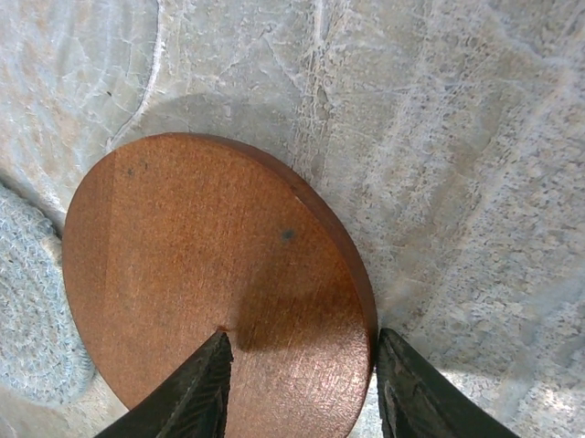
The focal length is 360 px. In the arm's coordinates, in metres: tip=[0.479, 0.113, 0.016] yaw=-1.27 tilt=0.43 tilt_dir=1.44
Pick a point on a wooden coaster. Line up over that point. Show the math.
Wooden coaster: at (211, 275)
Going straight down, the gripper lands at: (303, 349)
Gap right in the picture ~ -0.026 m
Gap up in the picture ~ 0.018 m
Picture right, in the arm's axes = (cos(yaw), sin(yaw)) = (cos(-1.27), sin(-1.27)) = (0.296, -0.955)
Picture up, in the arm's axes = (-sin(yaw), cos(yaw)) = (0.955, 0.296)
Move = gap right * picture right + gap up * picture up = -0.026 * (0.296, -0.955) + 0.018 * (0.955, 0.296) = (0.009, 0.030) m
Target = tip + move = (0.479, 0.113) + (0.009, 0.030) = (0.488, 0.143) m
Distance to move = sqrt(0.009**2 + 0.030**2) = 0.031 m
Lined up to begin with (within 0.02 m)? 0.031 >= 0.02, so no
